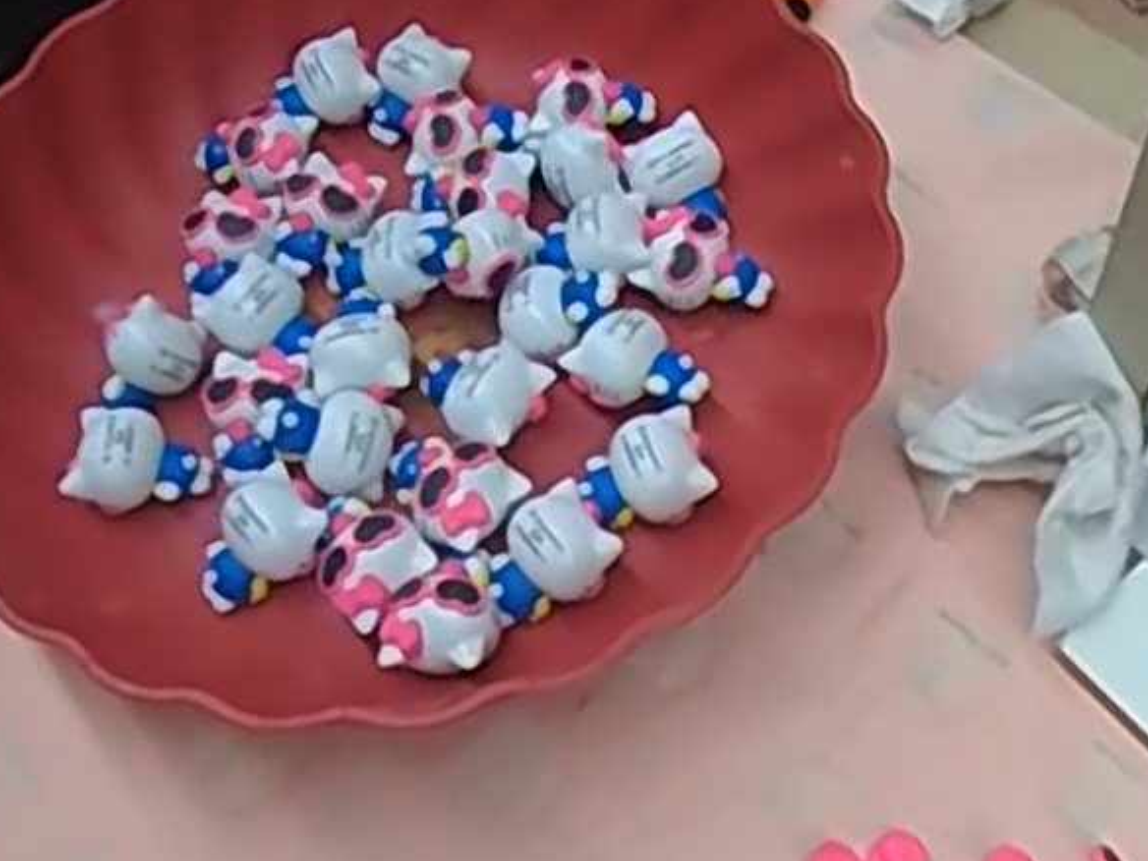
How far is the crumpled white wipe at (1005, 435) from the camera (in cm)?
35.2
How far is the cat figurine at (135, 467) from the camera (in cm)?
39.2
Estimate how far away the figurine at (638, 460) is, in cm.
37.2
